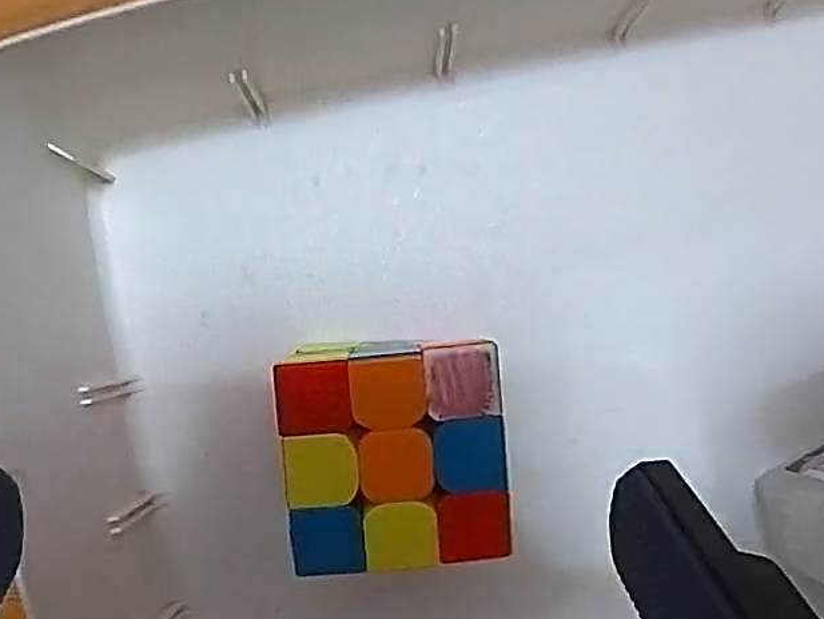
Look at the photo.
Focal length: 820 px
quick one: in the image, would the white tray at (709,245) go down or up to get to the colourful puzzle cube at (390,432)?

Down.

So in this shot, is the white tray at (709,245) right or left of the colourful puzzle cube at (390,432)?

Right.

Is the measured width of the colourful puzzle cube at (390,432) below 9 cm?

Yes.

